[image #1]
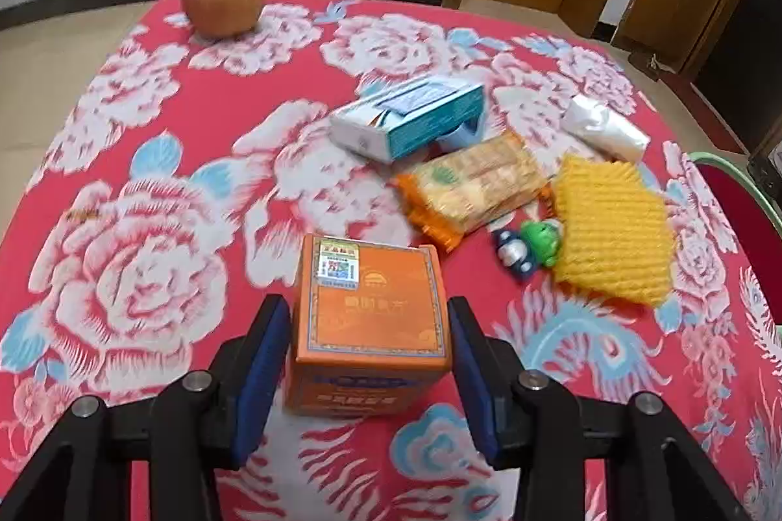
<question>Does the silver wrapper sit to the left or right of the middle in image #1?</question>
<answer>right</answer>
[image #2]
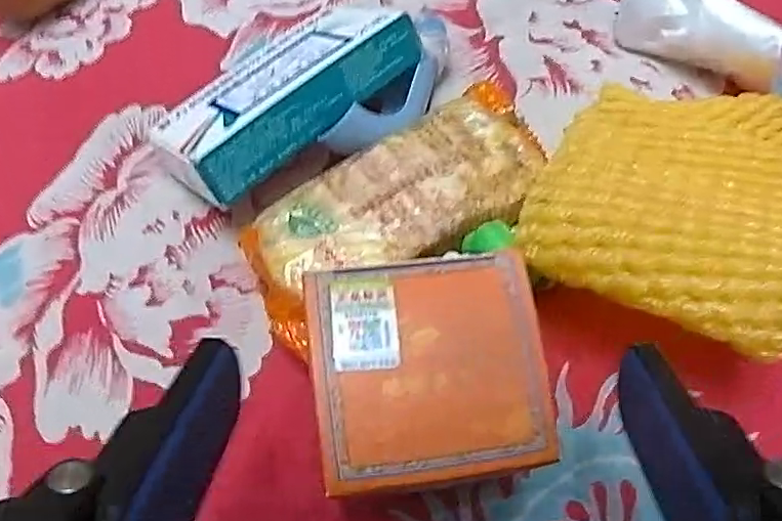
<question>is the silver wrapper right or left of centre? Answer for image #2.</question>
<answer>right</answer>
